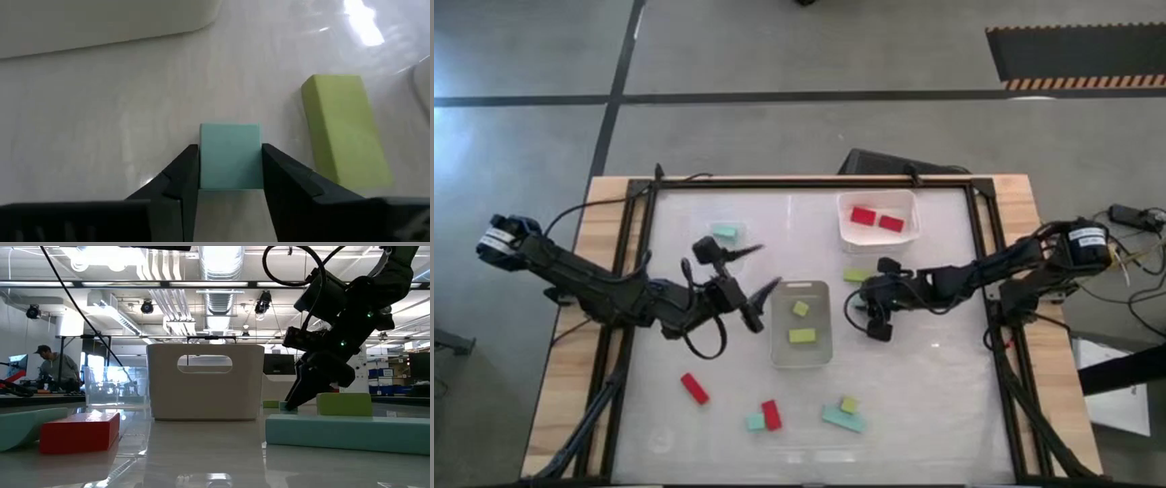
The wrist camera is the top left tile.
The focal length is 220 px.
- Estimate the camera's range to the spot at pixel (x=244, y=136).
- around 0.100 metres
- Tell me how far into the scene the yellow-green block at (x=344, y=128) sits, measured from the camera.
- around 0.114 metres
- Judge whether the small teal block at (x=229, y=164) lies more than 0.056 metres away from the camera.
- yes
- What's the length of the vector from the small teal block at (x=229, y=164) to the yellow-green block at (x=344, y=128)?
- around 0.067 metres
